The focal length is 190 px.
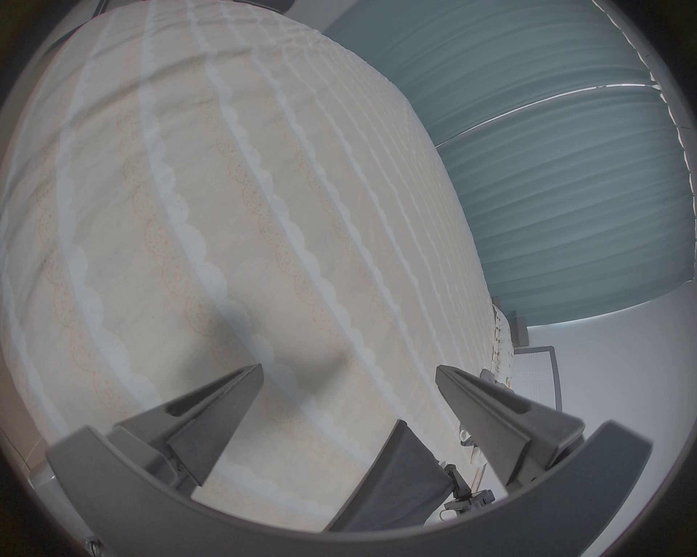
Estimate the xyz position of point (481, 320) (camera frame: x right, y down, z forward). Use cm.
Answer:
(59.3, 18.5, 71.9)

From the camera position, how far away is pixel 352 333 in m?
0.184

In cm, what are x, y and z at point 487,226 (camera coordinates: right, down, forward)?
(104.7, -39.3, 118.8)

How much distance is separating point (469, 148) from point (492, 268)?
0.938 meters

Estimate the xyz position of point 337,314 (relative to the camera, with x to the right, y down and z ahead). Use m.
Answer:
(-0.009, 0.034, 0.176)

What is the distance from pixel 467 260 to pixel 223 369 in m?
0.842

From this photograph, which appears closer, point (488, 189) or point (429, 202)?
point (429, 202)

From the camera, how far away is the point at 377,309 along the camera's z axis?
0.712 ft

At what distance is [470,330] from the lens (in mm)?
535

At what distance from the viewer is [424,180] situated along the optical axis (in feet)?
1.596

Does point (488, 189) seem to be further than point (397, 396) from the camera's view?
Yes

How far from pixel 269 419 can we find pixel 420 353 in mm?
235

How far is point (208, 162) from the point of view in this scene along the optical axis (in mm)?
111

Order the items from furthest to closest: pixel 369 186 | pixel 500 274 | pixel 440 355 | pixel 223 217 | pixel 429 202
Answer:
pixel 500 274, pixel 429 202, pixel 440 355, pixel 369 186, pixel 223 217

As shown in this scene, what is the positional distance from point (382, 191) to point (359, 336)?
0.738 feet

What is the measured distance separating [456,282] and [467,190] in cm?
108.4

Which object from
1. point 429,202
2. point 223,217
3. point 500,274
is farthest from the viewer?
point 500,274

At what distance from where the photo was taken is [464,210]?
123.5cm

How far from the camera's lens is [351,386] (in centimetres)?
17.0

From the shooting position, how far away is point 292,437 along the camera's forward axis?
0.119 metres

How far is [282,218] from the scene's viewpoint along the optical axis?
15.3cm

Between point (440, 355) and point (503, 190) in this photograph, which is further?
point (503, 190)

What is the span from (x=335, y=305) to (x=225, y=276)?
99 mm
